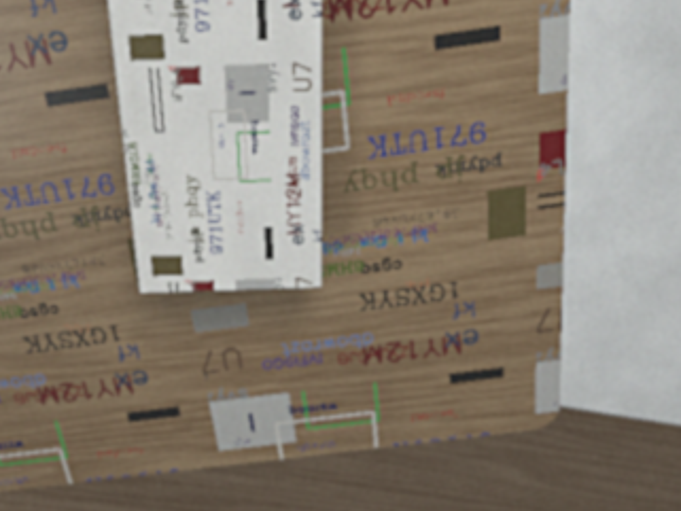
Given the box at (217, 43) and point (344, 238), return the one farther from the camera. Point (344, 238)
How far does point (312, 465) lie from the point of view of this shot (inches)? ~64.4 in
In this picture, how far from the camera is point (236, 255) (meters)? ~0.397 m
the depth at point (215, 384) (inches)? ~18.3 in
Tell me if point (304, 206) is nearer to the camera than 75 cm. Yep
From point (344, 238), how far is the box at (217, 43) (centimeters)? ~12.3 cm
